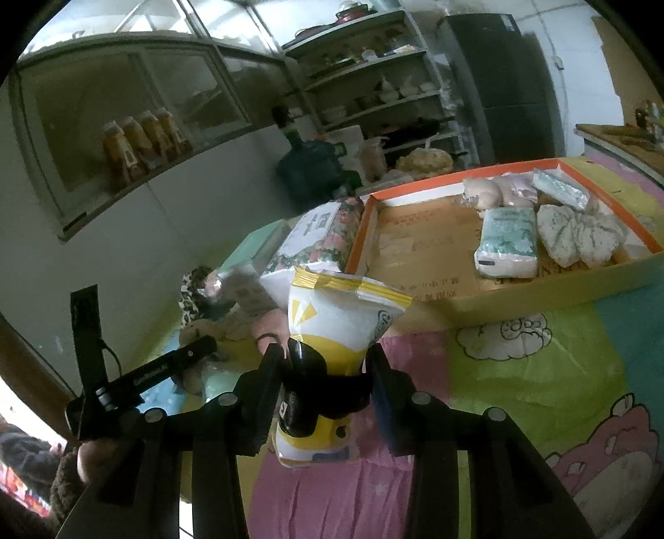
Operator: Where in the image can you see a yellow-and-white packet? If it isn't there, say None.
Robot: (336, 332)
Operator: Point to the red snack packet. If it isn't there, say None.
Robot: None
